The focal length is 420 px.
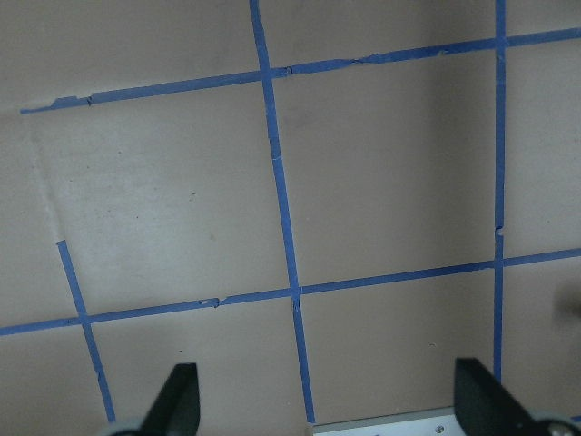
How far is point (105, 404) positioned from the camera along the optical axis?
20.79 inches

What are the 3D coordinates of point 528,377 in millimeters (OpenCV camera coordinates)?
(303, 204, 539)

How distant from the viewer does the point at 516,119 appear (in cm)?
44.5

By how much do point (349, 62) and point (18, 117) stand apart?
34.0 centimetres

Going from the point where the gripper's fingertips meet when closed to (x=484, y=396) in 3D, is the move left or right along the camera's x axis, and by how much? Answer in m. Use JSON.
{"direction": "right", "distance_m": 0.044}

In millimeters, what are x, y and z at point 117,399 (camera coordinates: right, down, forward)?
(-218, 226, 526)

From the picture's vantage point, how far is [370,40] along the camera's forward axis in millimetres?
418

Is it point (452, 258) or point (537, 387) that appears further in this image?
point (537, 387)

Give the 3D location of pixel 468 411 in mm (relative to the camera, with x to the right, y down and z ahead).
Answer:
(56, 61, 133)

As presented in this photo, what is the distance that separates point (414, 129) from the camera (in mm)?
444

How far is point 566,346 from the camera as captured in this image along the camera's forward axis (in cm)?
52.8

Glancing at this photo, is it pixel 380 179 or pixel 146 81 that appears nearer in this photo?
pixel 146 81

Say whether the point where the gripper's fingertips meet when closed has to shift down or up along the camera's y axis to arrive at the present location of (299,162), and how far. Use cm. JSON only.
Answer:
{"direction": "up", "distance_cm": 11.7}

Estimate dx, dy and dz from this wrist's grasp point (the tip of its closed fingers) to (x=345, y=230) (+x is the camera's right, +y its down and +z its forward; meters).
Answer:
(0.048, -0.044, 0.314)

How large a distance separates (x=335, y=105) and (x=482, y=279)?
267 millimetres

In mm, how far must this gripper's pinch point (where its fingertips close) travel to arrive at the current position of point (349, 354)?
381

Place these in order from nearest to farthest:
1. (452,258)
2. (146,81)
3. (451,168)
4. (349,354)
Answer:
(146,81), (451,168), (452,258), (349,354)

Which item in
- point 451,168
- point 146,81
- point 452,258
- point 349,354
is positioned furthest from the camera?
point 349,354

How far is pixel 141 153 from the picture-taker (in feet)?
1.45

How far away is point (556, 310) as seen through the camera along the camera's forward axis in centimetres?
51.2

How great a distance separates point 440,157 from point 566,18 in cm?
18.0

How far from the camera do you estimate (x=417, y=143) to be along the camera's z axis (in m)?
0.45

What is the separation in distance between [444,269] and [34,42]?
0.49 m

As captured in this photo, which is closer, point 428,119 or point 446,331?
point 428,119

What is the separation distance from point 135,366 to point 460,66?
0.50m

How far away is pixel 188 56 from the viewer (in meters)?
0.42

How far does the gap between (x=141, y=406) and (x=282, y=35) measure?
0.47 metres
